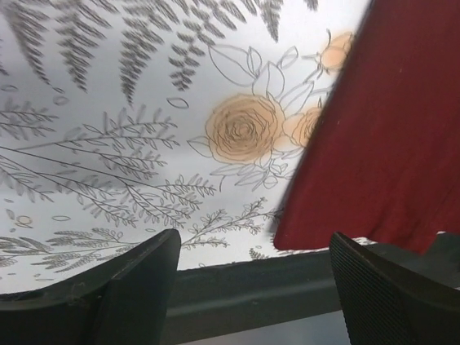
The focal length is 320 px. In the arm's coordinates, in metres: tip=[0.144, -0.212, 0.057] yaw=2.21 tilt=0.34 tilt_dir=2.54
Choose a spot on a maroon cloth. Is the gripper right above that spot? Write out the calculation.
Maroon cloth: at (413, 157)
Spot straight below the gripper: (227, 178)
Offset right in the image ~ 0.122 m
Offset up in the image ~ -0.007 m, after correcting for the viewing angle (in raw pixels, the point is above the landing spot)
Image right, in the arm's axes = (cos(yaw), sin(yaw)) = (cos(2.21), sin(2.21)) = (-0.597, 0.803)
Image up, in the arm's axes = (-sin(yaw), cos(yaw)) = (-0.803, -0.597)
Move = offset right * image right + offset up * image up = 0.122 * (-0.597, 0.803) + (-0.007) * (-0.803, -0.597) = (-0.067, 0.102) m
New position = tip + move = (0.144, -0.212) + (-0.067, 0.102) = (0.077, -0.110) m
Distance to move = sqrt((-0.067)**2 + 0.102**2) = 0.122 m
Lined up (within 0.02 m)? 0.122 >= 0.02, so no
